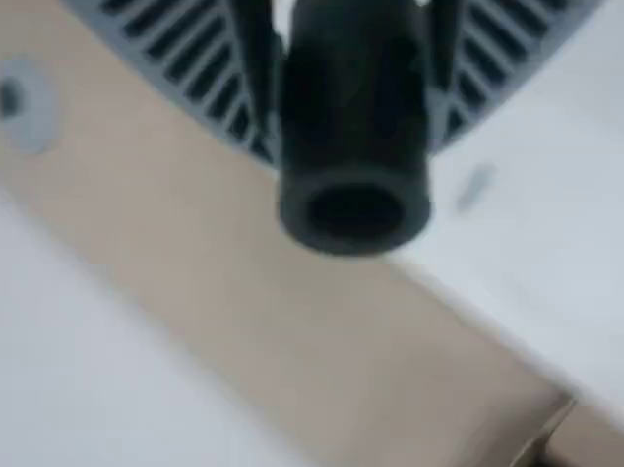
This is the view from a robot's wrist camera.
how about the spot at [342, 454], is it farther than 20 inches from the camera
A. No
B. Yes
A
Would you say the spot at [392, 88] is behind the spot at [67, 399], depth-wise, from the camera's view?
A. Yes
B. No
B
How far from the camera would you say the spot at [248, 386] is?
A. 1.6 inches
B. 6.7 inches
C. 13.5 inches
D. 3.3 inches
C
